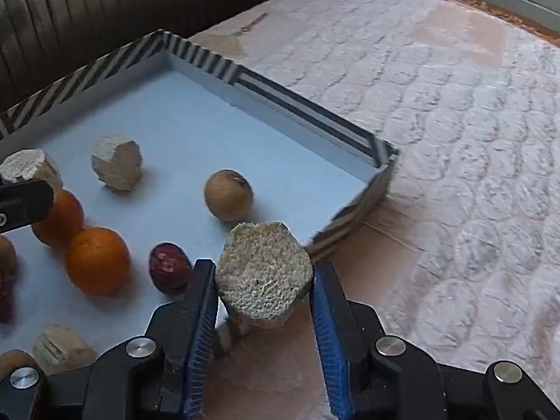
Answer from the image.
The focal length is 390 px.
Question: Would you mind estimating how wide the small brown fruit near (226,191) is? In m, please.
Answer: 0.025m

Question: If I'm looking through this camera, how far away is the wrinkled red date near (170,268)? In m, please.
Answer: 0.176m

Question: Could you estimate how far the orange near (96,257) is from the camera? In m, please.
Answer: 0.170m

